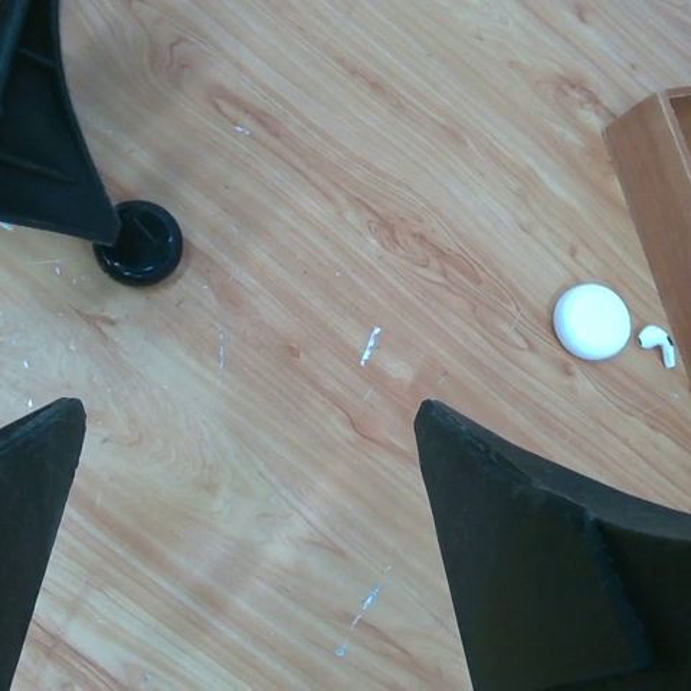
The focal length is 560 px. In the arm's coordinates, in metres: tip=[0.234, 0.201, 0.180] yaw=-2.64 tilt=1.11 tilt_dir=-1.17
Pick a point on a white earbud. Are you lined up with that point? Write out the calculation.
White earbud: pixel (652, 337)
Spot straight below the gripper: (201, 446)
Gap right in the picture ~ 0.295 m
Gap up in the picture ~ 0.073 m
Picture right, in the arm's axes = (cos(yaw), sin(yaw)) = (cos(-2.64), sin(-2.64)) = (-0.877, -0.481)
Picture up, in the arm's axes = (-sin(yaw), cos(yaw)) = (0.481, -0.877)
Move = gap right * picture right + gap up * picture up = 0.295 * (-0.877, -0.481) + 0.073 * (0.481, -0.877) = (-0.224, -0.206) m
New position = tip + move = (0.234, 0.201) + (-0.224, -0.206) = (0.010, -0.005) m
Length of the move = sqrt((-0.224)**2 + (-0.206)**2) = 0.304 m
Lined up (within 0.02 m)? 0.304 >= 0.02, so no
